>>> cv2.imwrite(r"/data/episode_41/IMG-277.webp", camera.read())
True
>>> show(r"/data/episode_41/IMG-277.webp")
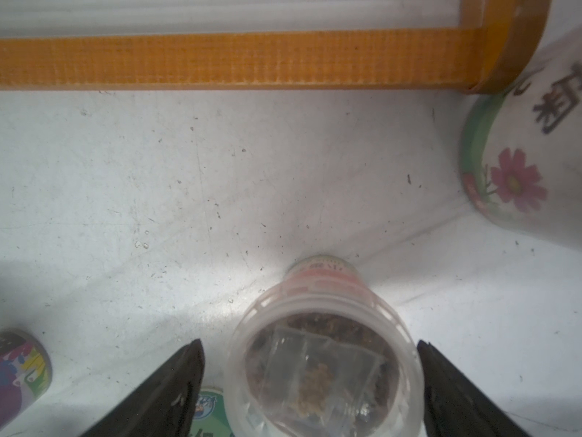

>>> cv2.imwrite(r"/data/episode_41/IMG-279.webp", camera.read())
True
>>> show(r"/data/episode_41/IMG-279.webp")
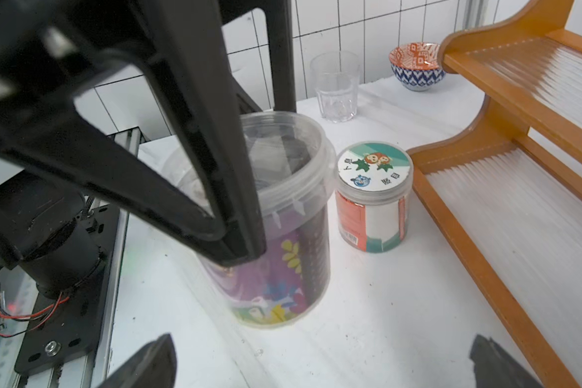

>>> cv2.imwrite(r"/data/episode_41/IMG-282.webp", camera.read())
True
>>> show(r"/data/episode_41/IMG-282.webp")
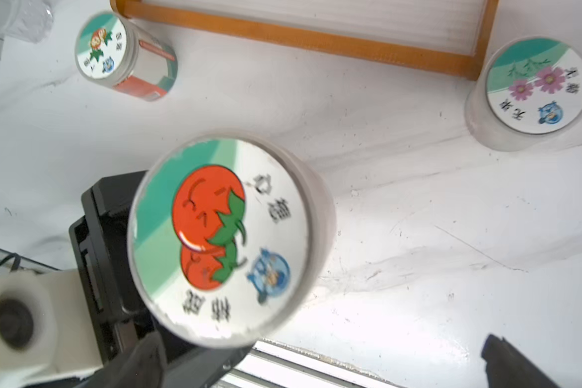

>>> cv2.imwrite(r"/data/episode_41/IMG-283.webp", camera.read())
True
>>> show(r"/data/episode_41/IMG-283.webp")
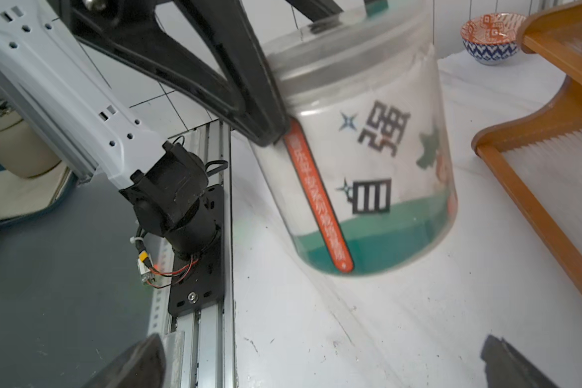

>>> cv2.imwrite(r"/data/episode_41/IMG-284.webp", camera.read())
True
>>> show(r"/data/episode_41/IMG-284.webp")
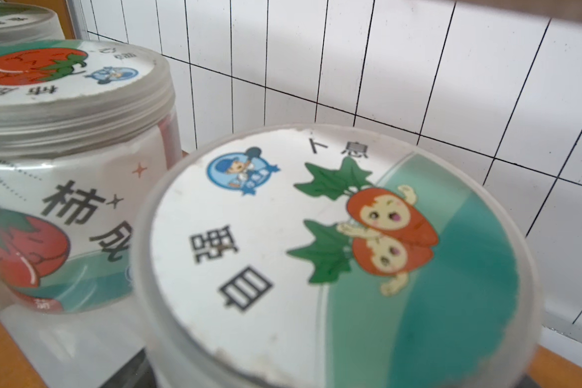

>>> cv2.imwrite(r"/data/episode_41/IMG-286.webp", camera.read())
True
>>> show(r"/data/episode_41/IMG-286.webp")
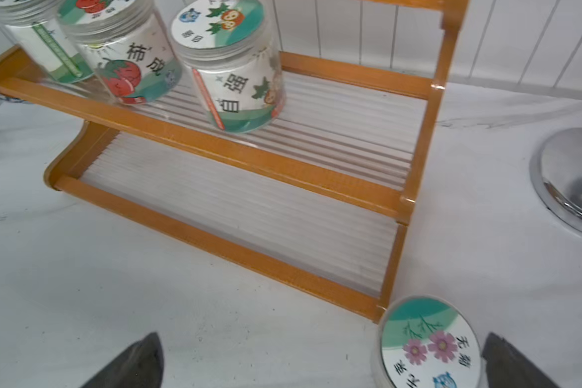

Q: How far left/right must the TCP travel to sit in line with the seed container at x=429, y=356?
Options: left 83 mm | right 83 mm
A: right 83 mm
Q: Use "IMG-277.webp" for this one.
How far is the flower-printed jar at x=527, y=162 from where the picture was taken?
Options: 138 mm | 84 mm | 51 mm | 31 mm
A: 84 mm
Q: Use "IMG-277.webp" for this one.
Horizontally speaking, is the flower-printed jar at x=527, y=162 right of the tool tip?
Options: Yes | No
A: Yes
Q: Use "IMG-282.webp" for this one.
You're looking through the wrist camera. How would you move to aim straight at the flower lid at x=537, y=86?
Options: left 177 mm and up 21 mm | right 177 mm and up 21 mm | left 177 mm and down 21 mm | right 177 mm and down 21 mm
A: right 177 mm and up 21 mm
